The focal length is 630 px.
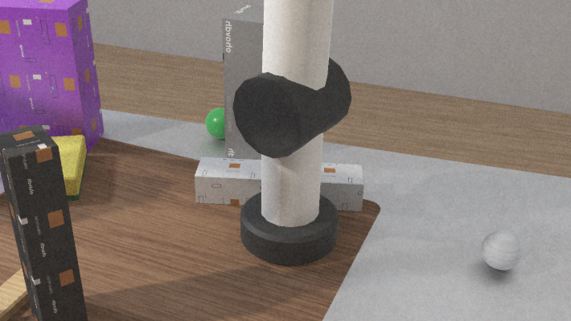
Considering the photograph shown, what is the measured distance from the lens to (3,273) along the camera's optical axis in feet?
2.030

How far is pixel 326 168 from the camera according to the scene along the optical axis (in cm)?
73.9

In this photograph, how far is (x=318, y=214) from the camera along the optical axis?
659 mm

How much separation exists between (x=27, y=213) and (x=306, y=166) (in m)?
0.254

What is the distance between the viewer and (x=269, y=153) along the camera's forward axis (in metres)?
0.590

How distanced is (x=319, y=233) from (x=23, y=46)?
0.434 meters

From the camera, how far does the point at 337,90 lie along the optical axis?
0.594m

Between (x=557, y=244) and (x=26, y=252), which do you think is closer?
(x=26, y=252)

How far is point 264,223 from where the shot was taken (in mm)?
643

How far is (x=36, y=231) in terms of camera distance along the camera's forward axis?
1.606ft

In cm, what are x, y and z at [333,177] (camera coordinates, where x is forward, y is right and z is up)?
(72.2, 5.4, -2.0)

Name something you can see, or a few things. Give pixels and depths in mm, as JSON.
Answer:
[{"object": "ball", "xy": [215, 123], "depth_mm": 855}, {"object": "box", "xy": [43, 229], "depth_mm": 492}]

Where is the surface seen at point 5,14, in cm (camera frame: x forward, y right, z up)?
(75.1, -33.4, 17.4)

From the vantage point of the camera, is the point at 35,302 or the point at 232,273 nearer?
the point at 35,302

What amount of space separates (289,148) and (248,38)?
0.227 meters

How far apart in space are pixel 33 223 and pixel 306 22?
0.895ft

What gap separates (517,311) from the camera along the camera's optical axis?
58.9 cm
